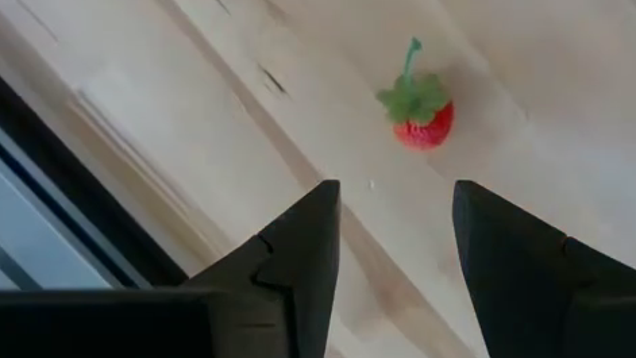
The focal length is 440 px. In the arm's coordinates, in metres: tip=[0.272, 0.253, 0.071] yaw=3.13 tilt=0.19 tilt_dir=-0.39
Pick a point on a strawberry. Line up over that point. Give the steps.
Strawberry: pixel (423, 119)
Spot straight below the gripper: (422, 128)
Gap right in the image ~ 0.000 m
Gap up in the image ~ 0.004 m
Image right, in the arm's axes = (cos(yaw), sin(yaw)) = (cos(3.13), sin(3.13)) = (-1.000, 0.012)
Image up, in the arm's axes = (-sin(yaw), cos(yaw)) = (-0.012, -1.000)
Move = gap right * image right + gap up * image up = 0.000 * (-1.000, 0.012) + 0.004 * (-0.012, -1.000) = (0.000, -0.004) m
Target = tip + move = (0.272, 0.253) + (0.000, -0.004) = (0.272, 0.249) m
Distance to move = sqrt(0.000**2 + (-0.004)**2) = 0.004 m
Lined up before the move (within 0.02 m)? 0.004 < 0.02, so yes
